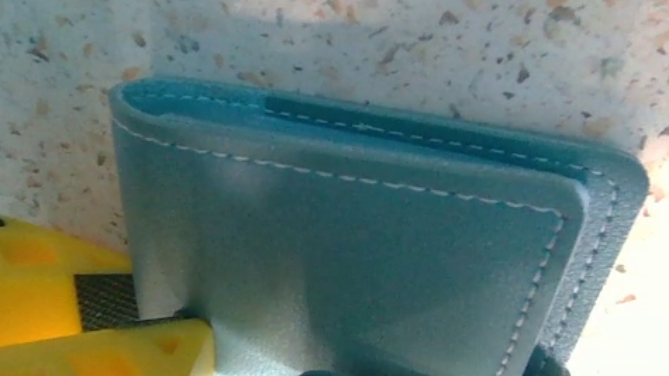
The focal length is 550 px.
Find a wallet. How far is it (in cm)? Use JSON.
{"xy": [414, 261], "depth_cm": 7.9}
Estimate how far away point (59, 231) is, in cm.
12.2
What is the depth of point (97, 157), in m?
0.108
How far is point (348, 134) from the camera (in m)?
0.085
